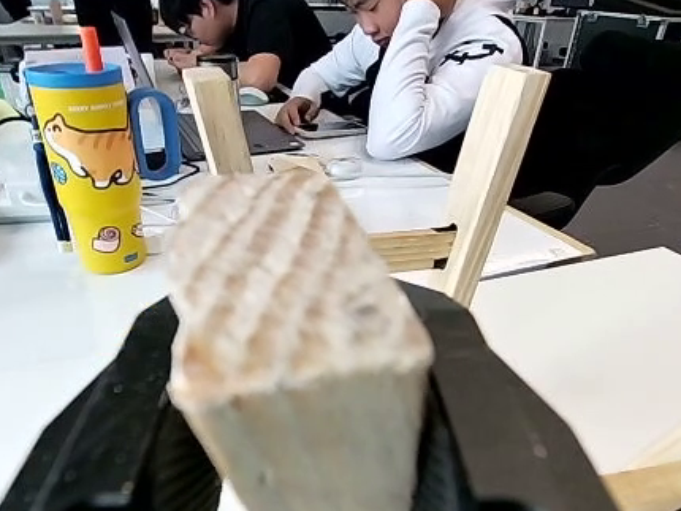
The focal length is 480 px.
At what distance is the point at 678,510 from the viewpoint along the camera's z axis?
0.486ft

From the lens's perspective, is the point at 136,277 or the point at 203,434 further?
the point at 136,277

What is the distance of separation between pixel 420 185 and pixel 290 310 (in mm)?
697

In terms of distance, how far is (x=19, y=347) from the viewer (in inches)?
15.16

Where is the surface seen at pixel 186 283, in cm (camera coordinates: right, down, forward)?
(-2.1, 0.4, 6.4)

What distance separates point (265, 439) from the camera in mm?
60

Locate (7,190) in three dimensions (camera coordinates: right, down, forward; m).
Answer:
(-0.447, -0.087, 0.613)

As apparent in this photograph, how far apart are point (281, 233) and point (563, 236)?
0.591 m

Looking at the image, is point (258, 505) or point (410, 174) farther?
point (410, 174)

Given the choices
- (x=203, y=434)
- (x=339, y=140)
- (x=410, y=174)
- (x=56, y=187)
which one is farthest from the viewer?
(x=339, y=140)

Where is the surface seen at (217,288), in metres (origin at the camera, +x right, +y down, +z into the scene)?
(-0.017, 0.005, 0.063)

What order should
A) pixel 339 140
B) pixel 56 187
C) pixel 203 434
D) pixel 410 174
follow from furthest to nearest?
1. pixel 339 140
2. pixel 410 174
3. pixel 56 187
4. pixel 203 434

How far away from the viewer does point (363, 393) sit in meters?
0.058

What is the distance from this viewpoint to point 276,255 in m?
0.068

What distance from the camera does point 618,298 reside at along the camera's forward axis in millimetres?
484

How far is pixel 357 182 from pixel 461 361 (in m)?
0.691

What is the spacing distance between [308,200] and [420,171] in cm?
74.2

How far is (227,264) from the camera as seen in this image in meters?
0.066

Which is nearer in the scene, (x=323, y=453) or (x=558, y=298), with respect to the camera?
(x=323, y=453)

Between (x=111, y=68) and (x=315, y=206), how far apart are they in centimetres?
44.1

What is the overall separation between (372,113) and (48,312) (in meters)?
0.623

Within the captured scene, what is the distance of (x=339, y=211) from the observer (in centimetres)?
7.7

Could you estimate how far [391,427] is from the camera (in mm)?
62
